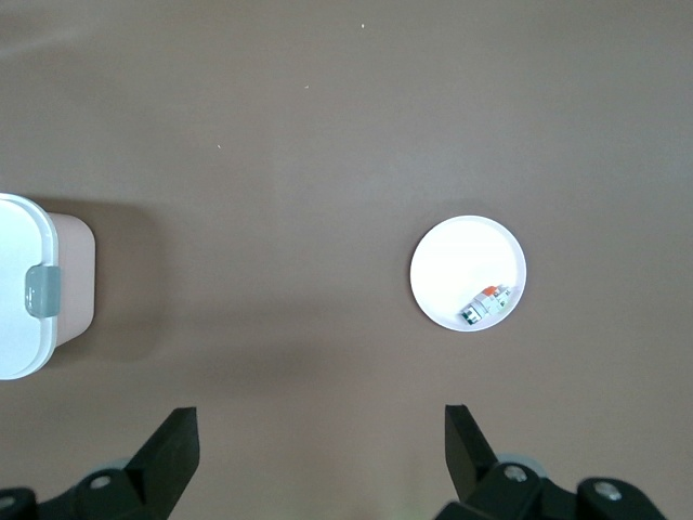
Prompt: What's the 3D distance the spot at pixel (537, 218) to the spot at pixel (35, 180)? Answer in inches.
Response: 32.1 in

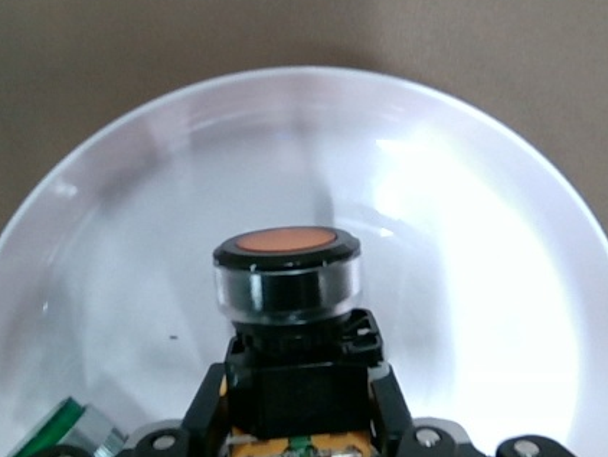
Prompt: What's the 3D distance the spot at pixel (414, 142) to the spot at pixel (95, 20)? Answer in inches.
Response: 3.6 in

